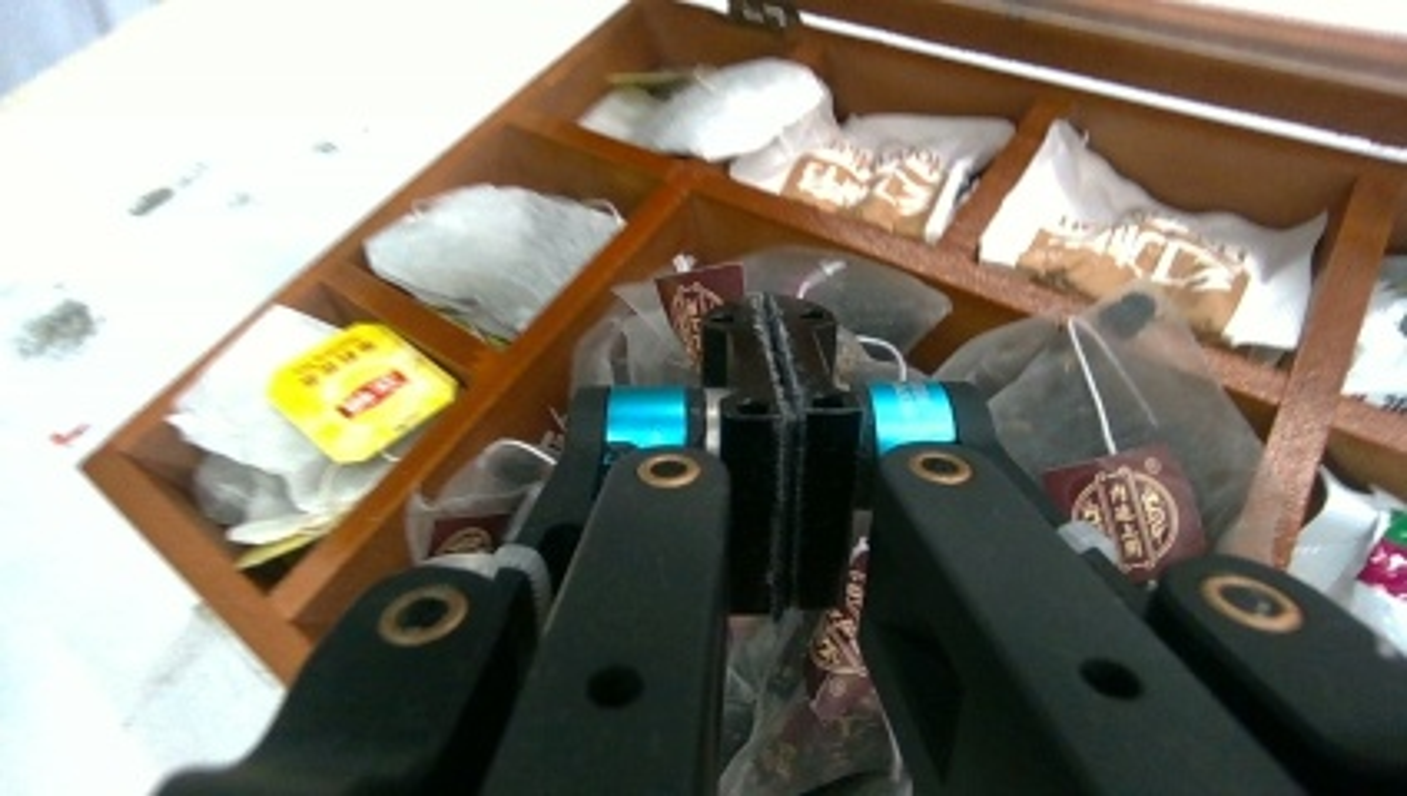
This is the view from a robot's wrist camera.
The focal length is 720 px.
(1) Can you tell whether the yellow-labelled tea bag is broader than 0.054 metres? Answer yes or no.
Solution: no
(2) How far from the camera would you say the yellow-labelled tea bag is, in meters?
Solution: approx. 0.146 metres
